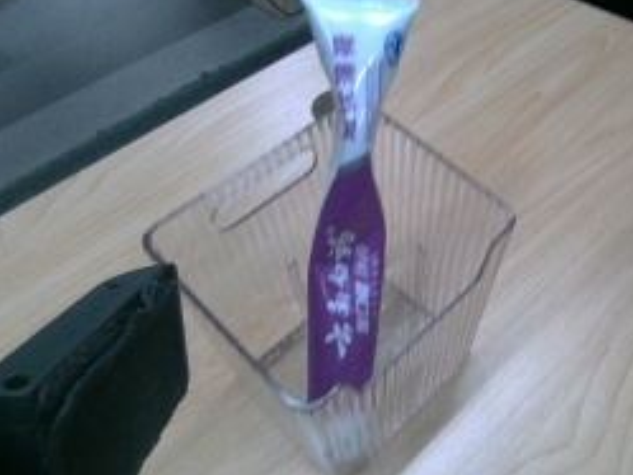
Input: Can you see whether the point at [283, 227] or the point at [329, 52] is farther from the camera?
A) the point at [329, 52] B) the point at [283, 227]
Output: B
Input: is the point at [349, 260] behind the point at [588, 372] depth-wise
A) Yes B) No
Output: B
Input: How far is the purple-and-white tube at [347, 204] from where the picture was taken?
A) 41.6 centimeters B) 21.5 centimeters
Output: B
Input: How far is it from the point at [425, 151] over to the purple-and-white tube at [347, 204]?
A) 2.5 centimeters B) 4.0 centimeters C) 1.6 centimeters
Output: B
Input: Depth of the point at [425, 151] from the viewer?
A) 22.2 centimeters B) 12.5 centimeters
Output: A
